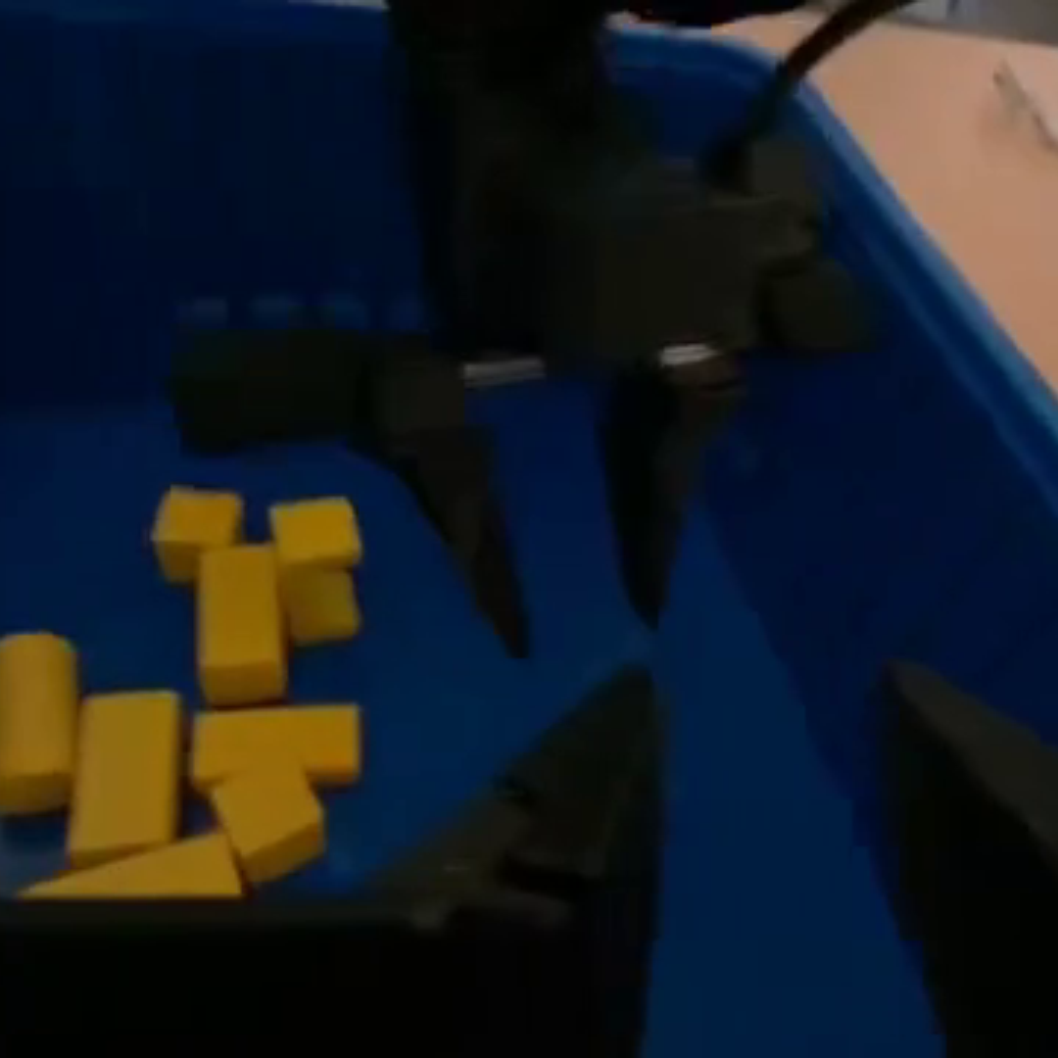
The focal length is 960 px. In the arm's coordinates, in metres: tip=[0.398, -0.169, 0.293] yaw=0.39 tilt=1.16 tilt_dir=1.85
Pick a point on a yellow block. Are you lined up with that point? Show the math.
Yellow block: at (301, 736)
Spot straight below the gripper: below the image
Error right in the image ≈ -0.096 m
Error up in the image ≈ 0.144 m
Image right, in the arm's axes = (cos(yaw), sin(yaw)) = (cos(0.39), sin(0.39)) = (0.925, 0.380)
Image up, in the arm's axes = (-sin(yaw), cos(yaw)) = (-0.380, 0.925)
Move = error right × image right + error up × image up = -0.096 × (0.925, 0.380) + 0.144 × (-0.380, 0.925) = (-0.144, 0.097) m
New position = tip + move = (0.398, -0.169) + (-0.144, 0.097) = (0.254, -0.072) m
Length of the move = √((-0.144)² + 0.097²) = 0.174 m
Lined up (within 0.02 m)? 0.174 ≥ 0.02, so no
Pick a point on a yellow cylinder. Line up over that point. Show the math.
Yellow cylinder: at (27, 665)
Spot straight below the gripper: below the image
Error right in the image ≈ -0.196 m
Error up in the image ≈ 0.149 m
Image right, in the arm's axes = (cos(yaw), sin(yaw)) = (cos(0.39), sin(0.39)) = (0.925, 0.380)
Image up, in the arm's axes = (-sin(yaw), cos(yaw)) = (-0.380, 0.925)
Move = error right × image right + error up × image up = -0.196 × (0.925, 0.380) + 0.149 × (-0.380, 0.925) = (-0.238, 0.063) m
New position = tip + move = (0.398, -0.169) + (-0.238, 0.063) = (0.160, -0.106) m
Length of the move = √((-0.238)² + 0.063²) = 0.246 m
Lined up before moving (within 0.02 m)? 0.246 ≥ 0.02, so no
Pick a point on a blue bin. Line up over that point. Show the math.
Blue bin: at (48, 177)
Spot straight below the gripper: below the image
Error right in the image ≈ -0.234 m
Error up in the image ≈ 0.298 m
Image right, in the arm's axes = (cos(yaw), sin(yaw)) = (cos(0.39), sin(0.39)) = (0.925, 0.380)
Image up, in the arm's axes = (-sin(yaw), cos(yaw)) = (-0.380, 0.925)
Move = error right × image right + error up × image up = -0.234 × (0.925, 0.380) + 0.298 × (-0.380, 0.925) = (-0.330, 0.187) m
New position = tip + move = (0.398, -0.169) + (-0.330, 0.187) = (0.068, 0.018) m
Length of the move = √((-0.330)² + 0.187²) = 0.379 m
Lined up before moving (within 0.02 m)? 0.379 ≥ 0.02, so no
